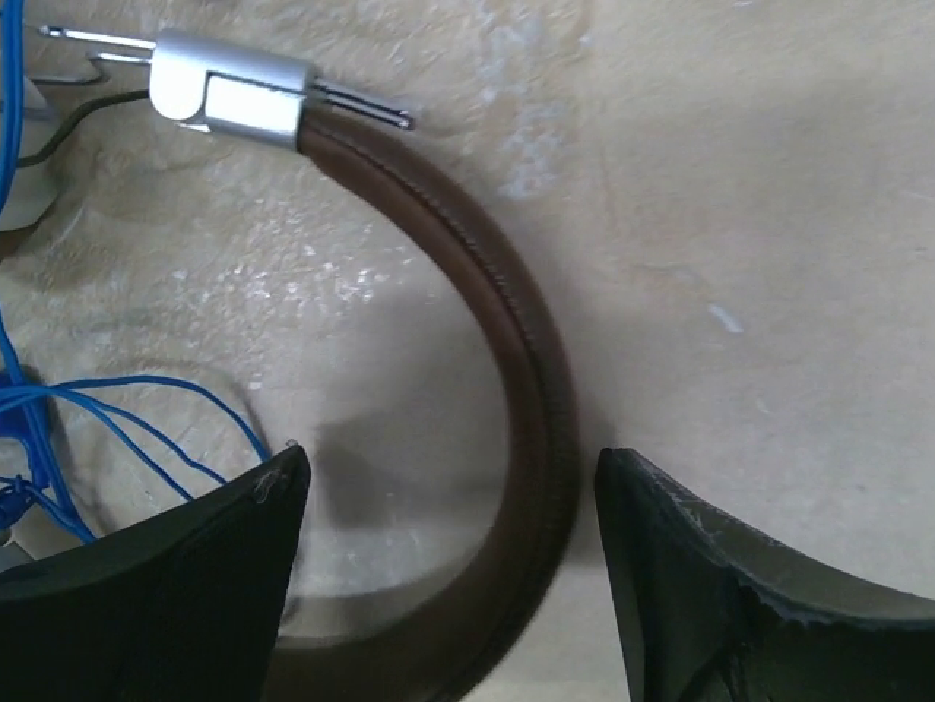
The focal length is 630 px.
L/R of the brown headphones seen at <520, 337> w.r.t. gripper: right
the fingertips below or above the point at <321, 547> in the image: above
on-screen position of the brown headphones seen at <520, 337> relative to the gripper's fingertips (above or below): above
